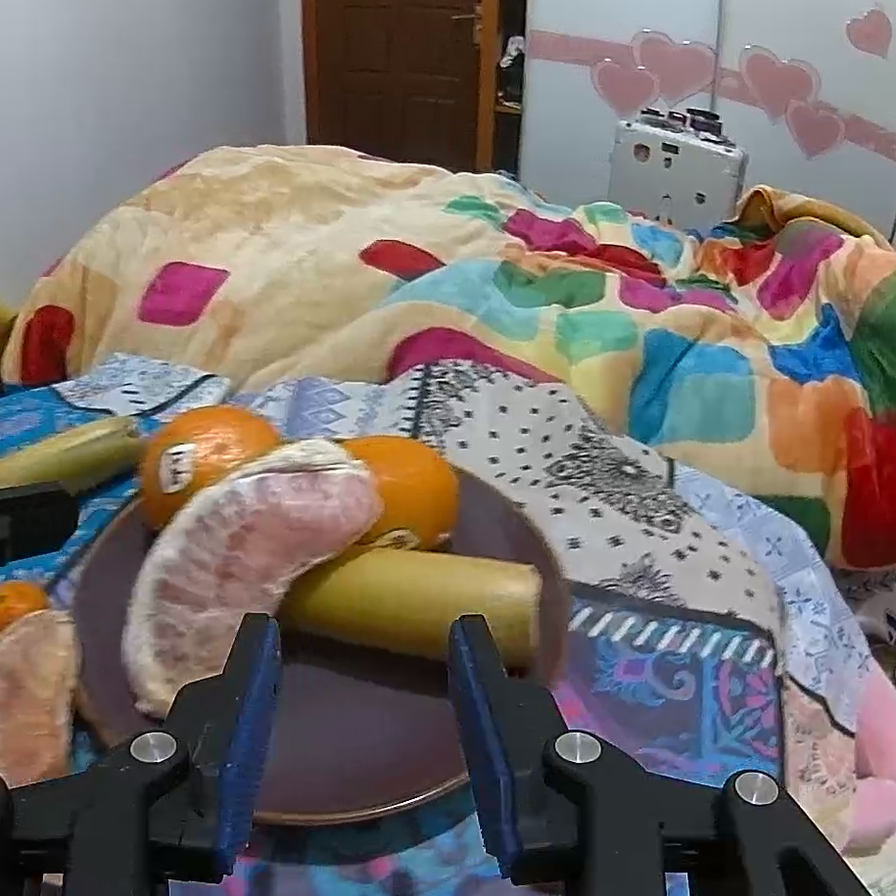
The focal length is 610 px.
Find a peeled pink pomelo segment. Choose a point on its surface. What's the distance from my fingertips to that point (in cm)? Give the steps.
Where the fingertips would meet: at (363, 655), depth ≈ 12.9 cm
Peeled pink pomelo segment: at (303, 503), depth ≈ 20.7 cm
Ahead = object depth - fingertip depth = 20.7 - 12.9 = 7.8 cm
Right of the fingertips ≈ -2.0 cm
Down from the fingertips ≈ -3.1 cm
Distance = sqrt(ahead^2 + right^2 + down^2) = sqrt(7.8^2 + (-2.0)^2 + (-3.1)^2) = 8.6 cm
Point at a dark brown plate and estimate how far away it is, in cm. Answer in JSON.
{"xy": [362, 729], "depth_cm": 19.7}
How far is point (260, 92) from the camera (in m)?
2.199
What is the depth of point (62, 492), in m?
0.138
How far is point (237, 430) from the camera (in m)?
0.245
